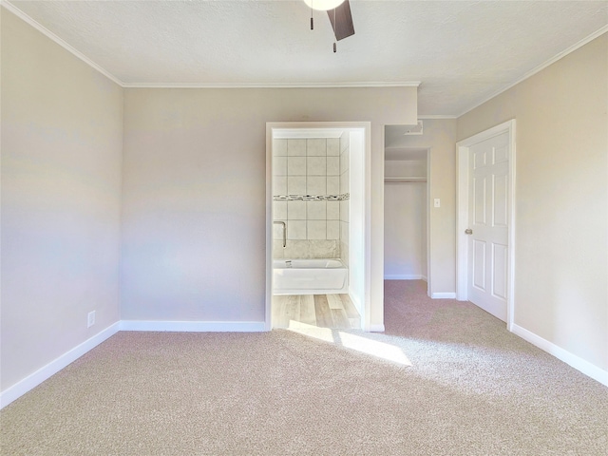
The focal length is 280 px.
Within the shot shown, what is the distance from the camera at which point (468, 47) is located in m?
2.10

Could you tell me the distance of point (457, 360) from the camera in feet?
7.22

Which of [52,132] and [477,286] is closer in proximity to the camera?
[52,132]

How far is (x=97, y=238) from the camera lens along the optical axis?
243 cm

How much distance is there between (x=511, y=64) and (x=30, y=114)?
3589 millimetres

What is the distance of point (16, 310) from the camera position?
1773 millimetres

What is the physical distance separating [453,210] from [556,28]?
2.13 meters

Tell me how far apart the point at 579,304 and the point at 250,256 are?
8.73 feet

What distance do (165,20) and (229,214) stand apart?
1516 millimetres

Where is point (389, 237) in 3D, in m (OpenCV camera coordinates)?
(1.52, 0.16, 5.05)

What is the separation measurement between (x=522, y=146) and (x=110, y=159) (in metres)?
3.78

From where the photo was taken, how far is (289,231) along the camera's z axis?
16.0 ft

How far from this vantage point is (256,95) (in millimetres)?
2691

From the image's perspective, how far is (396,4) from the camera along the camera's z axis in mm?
1663

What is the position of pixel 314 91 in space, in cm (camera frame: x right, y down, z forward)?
(10, -130, 268)

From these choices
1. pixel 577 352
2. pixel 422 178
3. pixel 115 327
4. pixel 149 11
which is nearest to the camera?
pixel 149 11

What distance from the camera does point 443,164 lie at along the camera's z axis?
12.0ft

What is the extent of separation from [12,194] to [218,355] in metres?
1.74

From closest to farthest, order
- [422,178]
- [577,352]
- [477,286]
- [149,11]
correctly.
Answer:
[149,11] < [577,352] < [477,286] < [422,178]

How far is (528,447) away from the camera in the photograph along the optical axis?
4.52ft

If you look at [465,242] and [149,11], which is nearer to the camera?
[149,11]

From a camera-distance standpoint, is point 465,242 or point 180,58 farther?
point 465,242

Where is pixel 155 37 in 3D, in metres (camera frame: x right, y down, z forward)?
(-1.05, -1.35, 1.99)
